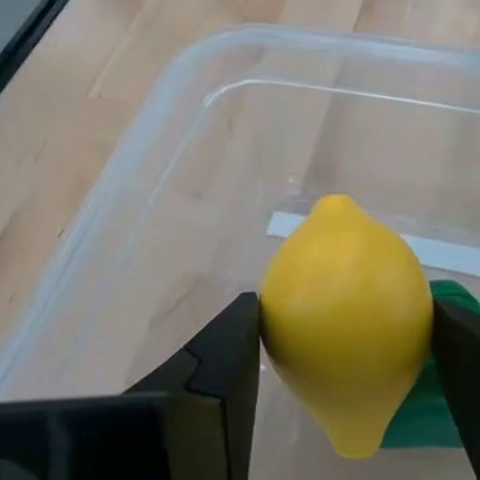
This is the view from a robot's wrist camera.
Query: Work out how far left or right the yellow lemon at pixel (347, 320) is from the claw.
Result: 2 millimeters to the left
